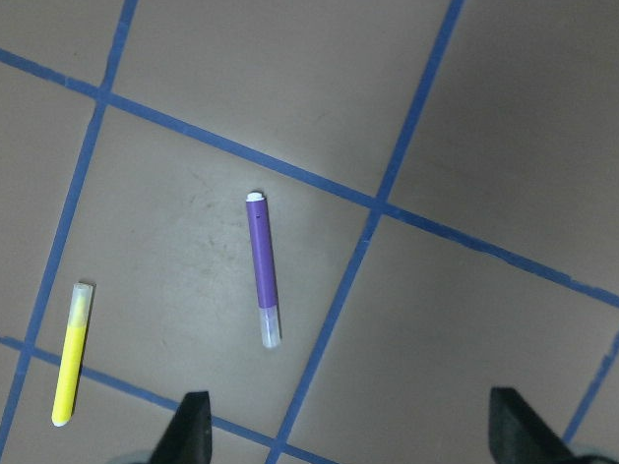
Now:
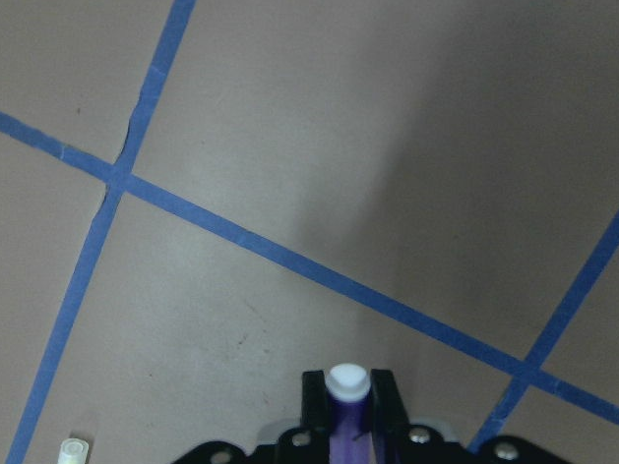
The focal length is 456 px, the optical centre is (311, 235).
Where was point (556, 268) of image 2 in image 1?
[385, 132]
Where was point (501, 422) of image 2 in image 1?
[367, 242]
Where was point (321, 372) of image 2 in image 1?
on the gripper
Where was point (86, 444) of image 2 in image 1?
[90, 286]
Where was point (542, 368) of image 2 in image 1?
[388, 201]
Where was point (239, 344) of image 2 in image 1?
[190, 203]
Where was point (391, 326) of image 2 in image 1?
[287, 181]
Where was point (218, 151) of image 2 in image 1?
[166, 73]
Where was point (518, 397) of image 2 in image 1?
[374, 223]
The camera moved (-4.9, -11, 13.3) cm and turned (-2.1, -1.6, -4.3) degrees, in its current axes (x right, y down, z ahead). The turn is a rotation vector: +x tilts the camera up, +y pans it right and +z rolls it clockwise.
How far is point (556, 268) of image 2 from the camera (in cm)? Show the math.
In image 1: (385, 132)
Lens distortion: small
Corrected for the turn = (385, 132) rotated by (2.1, 1.6, 4.3) degrees = (407, 120)
Parallax in x = 407 − 556 = -149 px
Pixels from centre = 407 − 311 = 96 px
Depth = (focal length × move right − pixels from centre × move ahead) ÷ parallax = (456 × (-4.9) − 96 × 13.3) ÷ (-149) = (-2234.4 − 1276.8) ÷ (-149) = -3511.2 ÷ (-149) = 23.6 cm
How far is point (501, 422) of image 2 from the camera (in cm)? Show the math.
In image 1: (367, 242)
Lens distortion: small
Corrected for the turn = (367, 242) rotated by (2.1, 1.6, 4.3) degrees = (380, 230)
Parallax in y = 230 − 422 = -192 px
Pixels from centre = 230 − 235 = -5 px
Depth = (focal length × move down − pixels from centre × move ahead) ÷ parallax = (456 × (-11) − (-5) × 13.3) ÷ (-192) = (-5016 − (-66.5)) ÷ (-192) = -4949.5 ÷ (-192) = 25.8 cm
